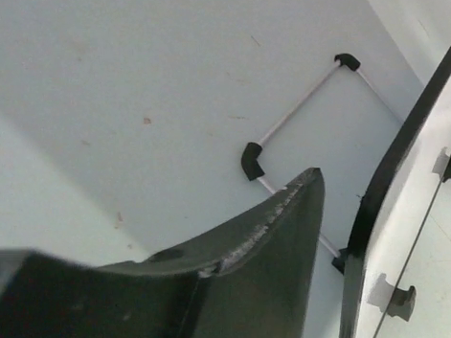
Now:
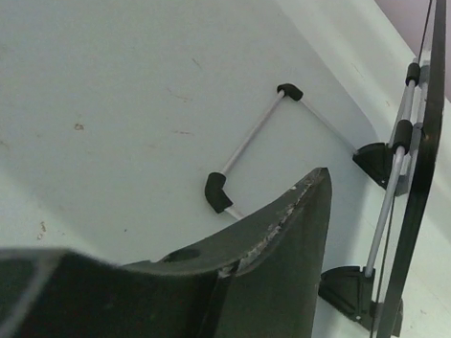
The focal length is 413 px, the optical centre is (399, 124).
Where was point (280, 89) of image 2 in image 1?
[336, 59]
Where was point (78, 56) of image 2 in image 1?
[144, 48]
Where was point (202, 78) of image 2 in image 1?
[258, 57]
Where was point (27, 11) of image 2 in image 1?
[99, 6]
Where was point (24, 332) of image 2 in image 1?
on the gripper
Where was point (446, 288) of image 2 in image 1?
out of view
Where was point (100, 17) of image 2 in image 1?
[163, 2]
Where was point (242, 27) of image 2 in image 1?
out of view
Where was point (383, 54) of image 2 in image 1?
out of view
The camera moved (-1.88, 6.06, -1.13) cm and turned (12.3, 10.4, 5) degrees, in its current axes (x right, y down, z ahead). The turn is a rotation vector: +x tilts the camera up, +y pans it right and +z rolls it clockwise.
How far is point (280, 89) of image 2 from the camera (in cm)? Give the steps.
Match in image 1: (336, 59)
Lens distortion: small
Without the rotation = (336, 59) rotated by (-12.3, -10.4, -5) degrees = (255, 157)
Parallax in y = 157 - 89 = 68 px
Pixels from centre = 157 - 124 = 33 px
Depth = (focal length * move down - pixels from centre * move ahead) / parallax = (413 * 6.06 - 33 * (-1.13)) / 68 = (2502.78 - (-37.29)) / 68 = 2540.07 / 68 = 37.4 cm
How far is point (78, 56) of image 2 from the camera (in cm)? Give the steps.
Match in image 1: (144, 48)
Lens distortion: too large to triangulate
Estimated depth: about 24.1 cm
